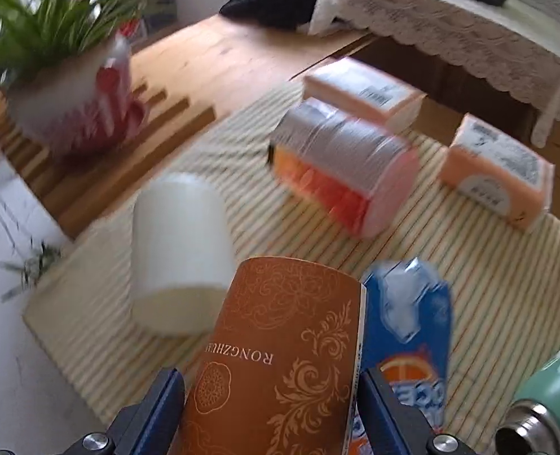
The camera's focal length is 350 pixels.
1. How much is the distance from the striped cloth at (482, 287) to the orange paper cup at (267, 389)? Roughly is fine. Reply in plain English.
I get 9 in.
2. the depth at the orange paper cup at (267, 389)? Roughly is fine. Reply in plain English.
Maybe 4 in.
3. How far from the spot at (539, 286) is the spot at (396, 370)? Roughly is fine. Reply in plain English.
The distance is about 8 in.
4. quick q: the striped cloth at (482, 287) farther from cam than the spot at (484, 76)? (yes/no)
no
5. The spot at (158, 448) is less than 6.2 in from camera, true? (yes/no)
yes
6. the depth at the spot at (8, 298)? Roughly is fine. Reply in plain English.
Approximately 42 in.
